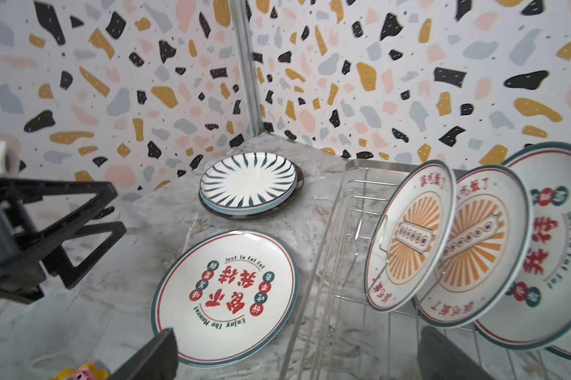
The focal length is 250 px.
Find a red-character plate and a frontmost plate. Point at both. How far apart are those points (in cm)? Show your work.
Red-character plate: pixel (556, 292), depth ≈ 21.3 cm
Frontmost plate: pixel (412, 230), depth ≈ 30.0 cm
Offset in the image plane ≈ 9.4 cm
Depth offset = 30.0 - 21.3 = 8.7 cm
Total distance = √(offset in the image plane² + depth offset²) = √(9.4² + 8.7²) = 12.8 cm
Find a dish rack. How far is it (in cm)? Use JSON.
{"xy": [351, 372], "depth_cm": 27.9}
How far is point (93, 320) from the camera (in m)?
0.344
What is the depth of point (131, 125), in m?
0.563
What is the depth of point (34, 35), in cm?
41.5
